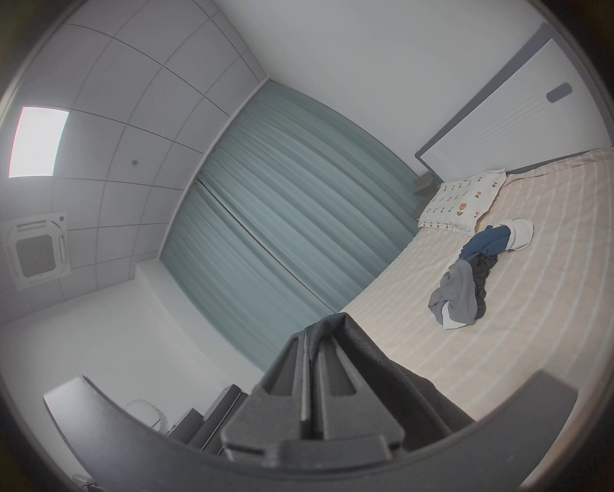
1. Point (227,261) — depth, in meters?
The camera is 2.017 meters from point (227,261).
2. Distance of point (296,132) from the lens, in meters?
Roughly 1.635 meters.
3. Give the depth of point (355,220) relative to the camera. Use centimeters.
I'd say 163.7 centimeters.
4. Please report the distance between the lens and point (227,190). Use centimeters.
It's 188.8 centimeters away.
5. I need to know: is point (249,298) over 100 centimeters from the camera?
Yes
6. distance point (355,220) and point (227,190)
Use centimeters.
156.9 centimeters
